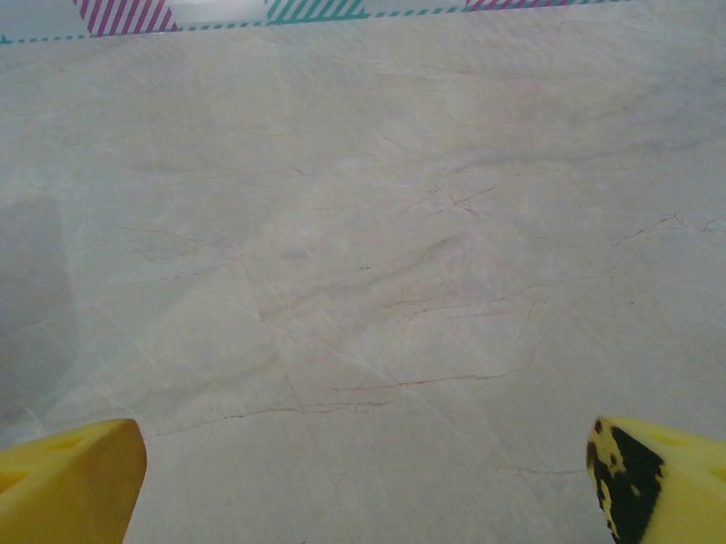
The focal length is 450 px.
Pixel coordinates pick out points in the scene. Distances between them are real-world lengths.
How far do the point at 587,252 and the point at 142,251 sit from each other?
0.21 meters

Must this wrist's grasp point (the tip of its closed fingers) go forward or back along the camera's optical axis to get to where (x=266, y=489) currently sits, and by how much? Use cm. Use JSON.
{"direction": "forward", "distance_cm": 5.5}

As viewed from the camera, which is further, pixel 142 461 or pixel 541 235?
pixel 541 235

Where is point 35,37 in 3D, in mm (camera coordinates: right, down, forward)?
(-308, -226, 423)

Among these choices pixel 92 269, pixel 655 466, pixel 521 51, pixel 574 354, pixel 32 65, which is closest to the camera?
pixel 655 466

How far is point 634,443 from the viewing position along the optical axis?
0.255 ft

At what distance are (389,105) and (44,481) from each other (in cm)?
26.3

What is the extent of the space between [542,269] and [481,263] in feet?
0.09

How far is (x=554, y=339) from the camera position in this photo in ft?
0.56

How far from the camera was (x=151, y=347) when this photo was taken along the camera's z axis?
18.6cm

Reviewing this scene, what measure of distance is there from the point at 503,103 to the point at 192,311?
21.5cm

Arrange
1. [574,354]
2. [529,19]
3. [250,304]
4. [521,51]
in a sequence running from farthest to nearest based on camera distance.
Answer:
[529,19]
[521,51]
[250,304]
[574,354]

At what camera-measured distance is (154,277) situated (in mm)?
211

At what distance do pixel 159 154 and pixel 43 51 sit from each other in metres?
0.22

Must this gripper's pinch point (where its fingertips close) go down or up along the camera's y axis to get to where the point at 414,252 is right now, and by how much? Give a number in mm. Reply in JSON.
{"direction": "up", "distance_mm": 45}

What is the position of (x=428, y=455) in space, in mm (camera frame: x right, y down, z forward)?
(24, 61, 149)

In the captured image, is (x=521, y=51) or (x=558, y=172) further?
(x=521, y=51)

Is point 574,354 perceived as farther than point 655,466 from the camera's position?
Yes

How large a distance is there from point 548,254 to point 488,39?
0.21 metres

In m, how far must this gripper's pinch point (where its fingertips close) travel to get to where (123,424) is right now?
0.05

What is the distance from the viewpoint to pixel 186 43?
0.37 m

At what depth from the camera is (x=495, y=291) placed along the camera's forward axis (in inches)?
7.38

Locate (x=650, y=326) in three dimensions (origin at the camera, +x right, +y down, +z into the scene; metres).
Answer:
(0.113, 0.021, 0.171)

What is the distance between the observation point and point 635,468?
0.08 metres

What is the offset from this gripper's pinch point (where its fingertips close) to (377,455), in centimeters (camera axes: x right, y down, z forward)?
(0.5, 2.7, 5.8)

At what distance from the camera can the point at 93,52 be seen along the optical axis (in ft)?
1.23

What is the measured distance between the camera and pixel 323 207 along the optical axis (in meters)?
0.23
